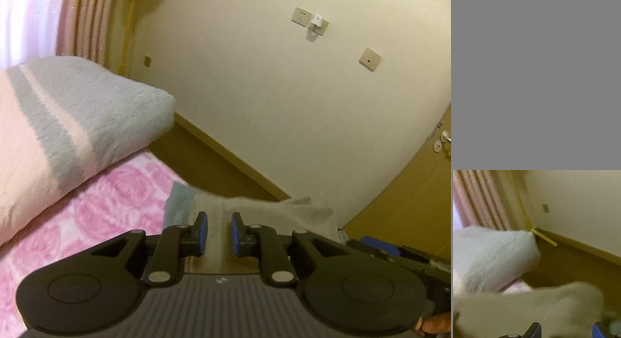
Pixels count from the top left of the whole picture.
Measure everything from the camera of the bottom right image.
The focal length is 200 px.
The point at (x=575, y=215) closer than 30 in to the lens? No
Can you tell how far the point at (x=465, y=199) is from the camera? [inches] Maybe 61.9 in.
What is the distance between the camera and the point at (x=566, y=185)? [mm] 1463 mm from the camera.
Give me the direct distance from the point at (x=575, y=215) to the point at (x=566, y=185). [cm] Straight line: 26.2 cm.
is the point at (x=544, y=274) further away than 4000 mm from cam No
